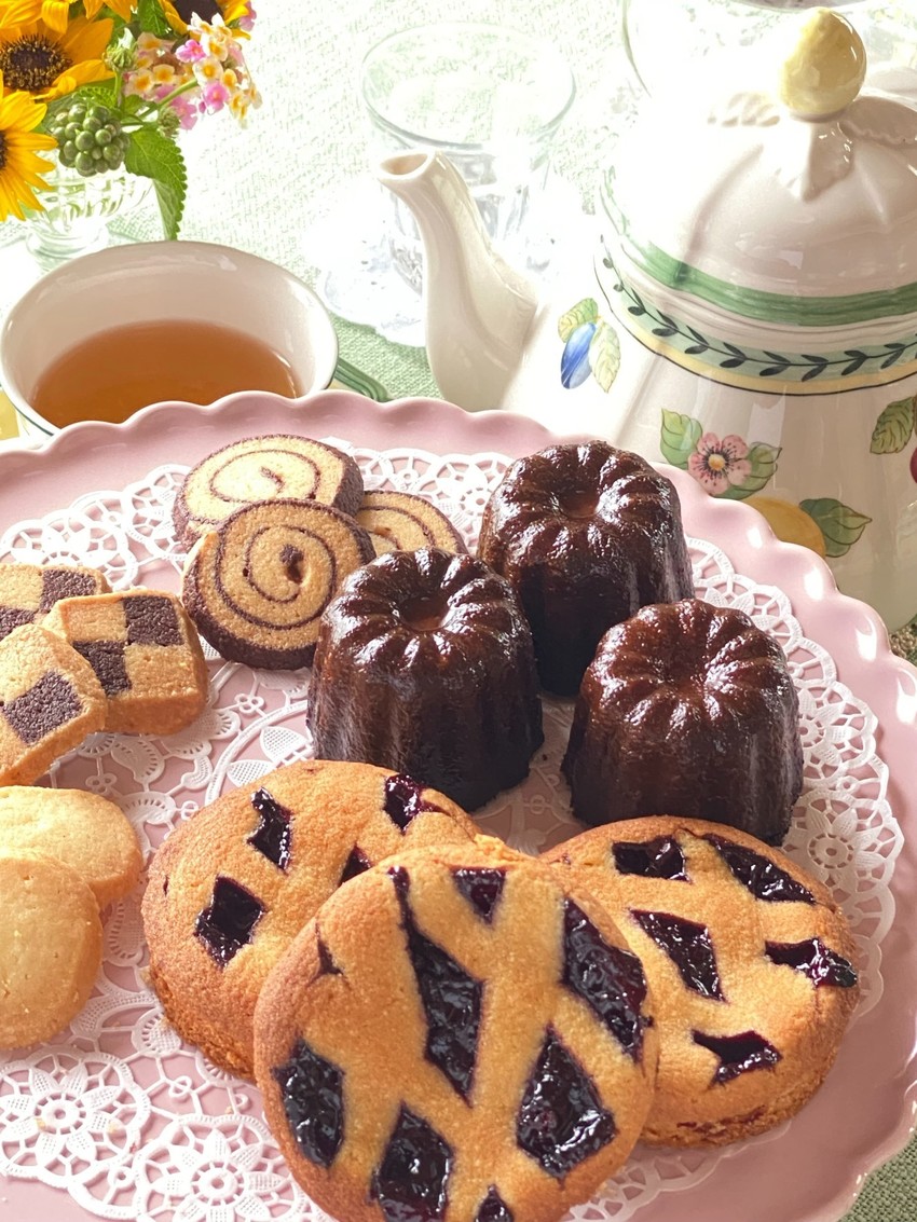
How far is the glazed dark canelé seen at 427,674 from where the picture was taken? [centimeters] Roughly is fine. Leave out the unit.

51

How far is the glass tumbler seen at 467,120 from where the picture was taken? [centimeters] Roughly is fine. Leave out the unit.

70

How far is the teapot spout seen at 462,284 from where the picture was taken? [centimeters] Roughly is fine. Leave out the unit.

61

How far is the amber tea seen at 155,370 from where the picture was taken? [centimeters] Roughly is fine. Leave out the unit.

64

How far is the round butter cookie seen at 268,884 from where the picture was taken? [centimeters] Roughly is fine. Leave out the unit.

49

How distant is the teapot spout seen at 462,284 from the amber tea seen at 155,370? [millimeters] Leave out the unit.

98

